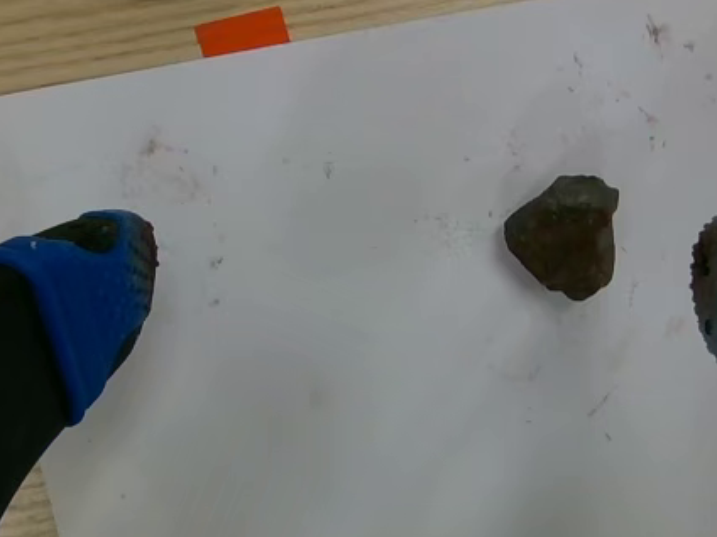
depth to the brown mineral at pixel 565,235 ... 5.6 inches
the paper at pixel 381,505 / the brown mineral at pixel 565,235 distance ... 3.2 inches
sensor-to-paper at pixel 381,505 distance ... 6.6 inches
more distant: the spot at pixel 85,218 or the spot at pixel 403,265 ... the spot at pixel 403,265
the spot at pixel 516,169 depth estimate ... 6.2 inches
